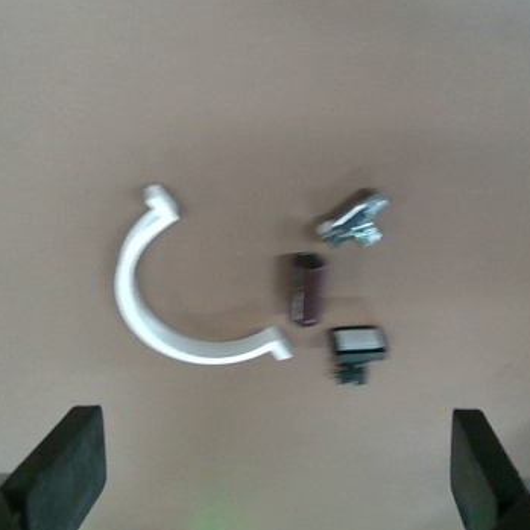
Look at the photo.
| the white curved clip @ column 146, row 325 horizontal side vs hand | left |
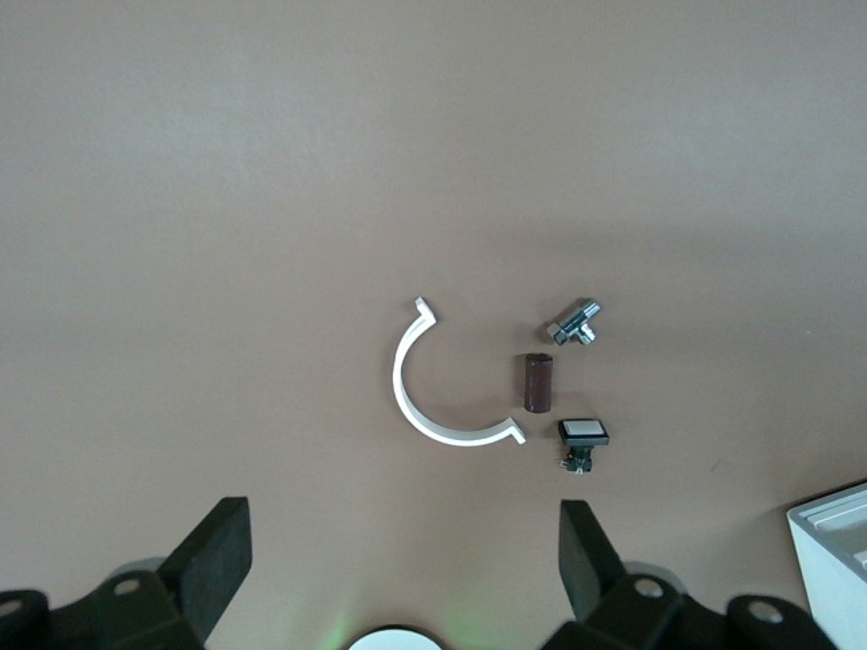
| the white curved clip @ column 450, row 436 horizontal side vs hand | right |
